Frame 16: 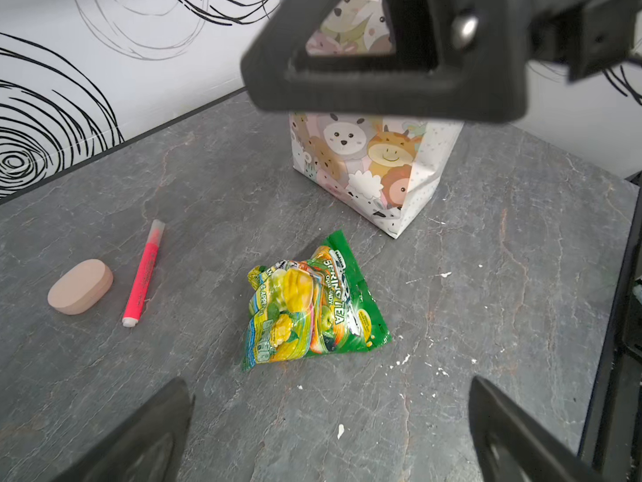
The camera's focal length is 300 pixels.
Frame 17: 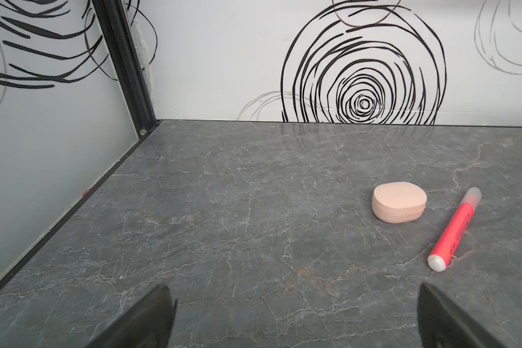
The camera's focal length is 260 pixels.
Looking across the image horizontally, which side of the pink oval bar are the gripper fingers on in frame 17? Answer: left
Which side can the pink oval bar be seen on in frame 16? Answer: left
